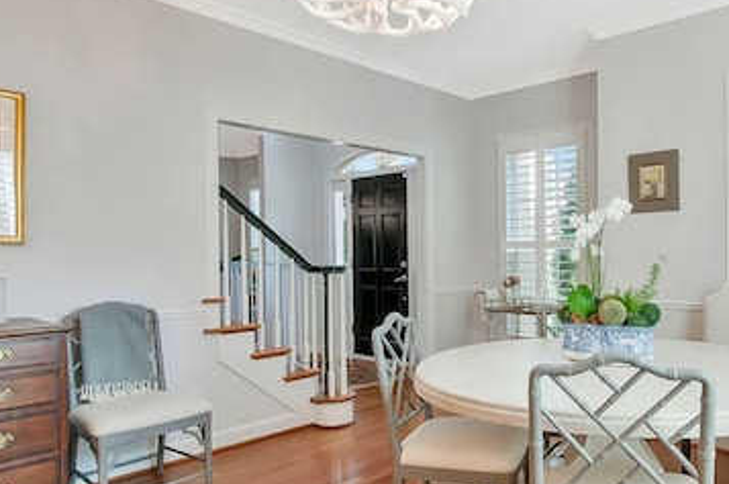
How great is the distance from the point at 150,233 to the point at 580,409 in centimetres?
270

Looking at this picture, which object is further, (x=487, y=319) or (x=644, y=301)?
(x=487, y=319)

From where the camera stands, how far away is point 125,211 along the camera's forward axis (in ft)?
11.0

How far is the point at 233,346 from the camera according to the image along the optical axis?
371 centimetres

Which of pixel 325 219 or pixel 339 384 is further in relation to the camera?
pixel 325 219

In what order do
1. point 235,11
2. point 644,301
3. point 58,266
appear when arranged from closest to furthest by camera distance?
point 644,301
point 58,266
point 235,11

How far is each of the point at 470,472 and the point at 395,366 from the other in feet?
1.90

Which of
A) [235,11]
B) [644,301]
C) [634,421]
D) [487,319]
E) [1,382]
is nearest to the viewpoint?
[634,421]

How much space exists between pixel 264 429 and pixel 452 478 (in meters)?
2.12

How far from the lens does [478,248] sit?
17.2 ft

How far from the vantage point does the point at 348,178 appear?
6.63 m

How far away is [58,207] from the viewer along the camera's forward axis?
3.16 meters

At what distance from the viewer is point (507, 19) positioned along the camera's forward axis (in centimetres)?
365

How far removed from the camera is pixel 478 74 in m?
4.85

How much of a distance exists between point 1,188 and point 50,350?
0.86 m

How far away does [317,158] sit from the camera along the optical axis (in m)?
7.01

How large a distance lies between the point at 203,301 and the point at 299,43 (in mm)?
1815

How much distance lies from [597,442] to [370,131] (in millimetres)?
3026

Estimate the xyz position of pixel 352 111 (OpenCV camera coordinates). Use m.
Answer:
(-0.05, -0.96, 4.39)

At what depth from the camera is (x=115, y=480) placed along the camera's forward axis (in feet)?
10.7

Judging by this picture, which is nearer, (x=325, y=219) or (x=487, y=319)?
(x=487, y=319)

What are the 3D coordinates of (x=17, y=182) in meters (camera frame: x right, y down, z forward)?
(-1.56, -0.27, 3.05)

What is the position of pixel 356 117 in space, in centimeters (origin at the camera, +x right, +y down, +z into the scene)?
(-2, -92, 441)
